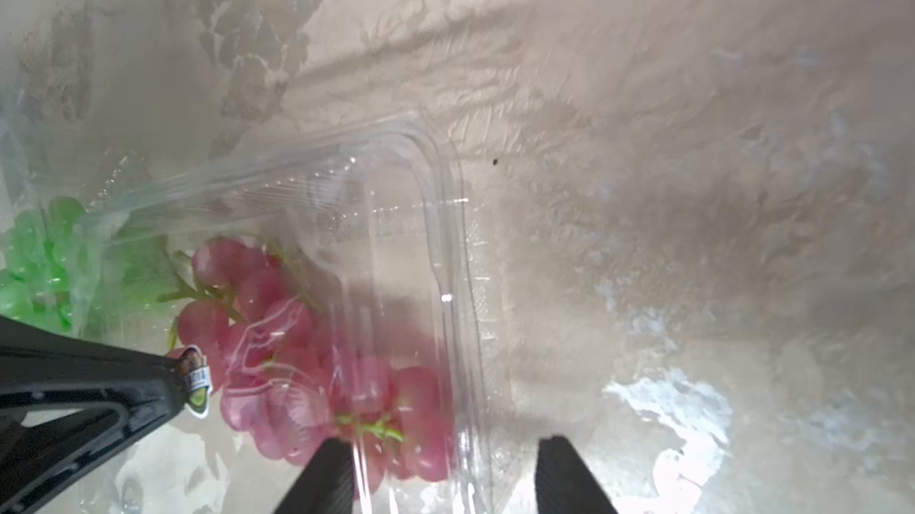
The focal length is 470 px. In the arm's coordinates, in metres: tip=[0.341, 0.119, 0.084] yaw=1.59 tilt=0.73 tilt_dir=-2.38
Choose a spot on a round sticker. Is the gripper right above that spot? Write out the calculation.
Round sticker: at (197, 376)
Spot straight below the gripper: (558, 380)
Gap right in the picture ≈ -0.110 m
Gap up in the picture ≈ -0.002 m
Picture right, in the arm's axes = (cos(yaw), sin(yaw)) = (cos(1.59), sin(1.59)) = (-0.019, 1.000)
Picture up, in the arm's axes = (-sin(yaw), cos(yaw)) = (-1.000, -0.019)
Move = gap right * picture right + gap up * picture up = -0.110 * (-0.019, 1.000) + (-0.002) * (-1.000, -0.019) = (0.004, -0.110) m
Goal = tip + move = (0.341, 0.119) + (0.004, -0.110) = (0.345, 0.009) m
Distance to move = sqrt(0.004^2 + (-0.110)^2) = 0.110 m
Lined up (within 0.02 m)? 0.110 >= 0.02, so no
